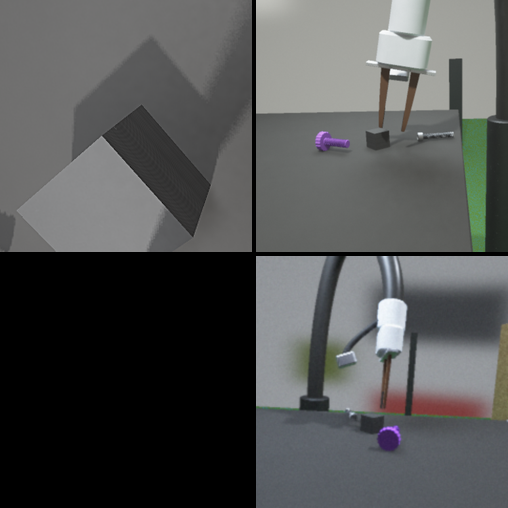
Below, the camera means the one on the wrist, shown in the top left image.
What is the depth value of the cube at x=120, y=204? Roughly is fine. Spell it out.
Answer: eleven centimetres
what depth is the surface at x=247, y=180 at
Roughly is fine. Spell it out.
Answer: thirteen centimetres
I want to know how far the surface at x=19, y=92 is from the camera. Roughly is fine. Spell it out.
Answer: fifteen centimetres
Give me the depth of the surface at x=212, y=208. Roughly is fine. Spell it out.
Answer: fourteen centimetres
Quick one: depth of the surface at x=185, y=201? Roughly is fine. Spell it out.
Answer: twelve centimetres
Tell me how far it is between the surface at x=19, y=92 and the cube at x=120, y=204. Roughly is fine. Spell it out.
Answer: six centimetres
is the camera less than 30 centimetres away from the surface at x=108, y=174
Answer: yep
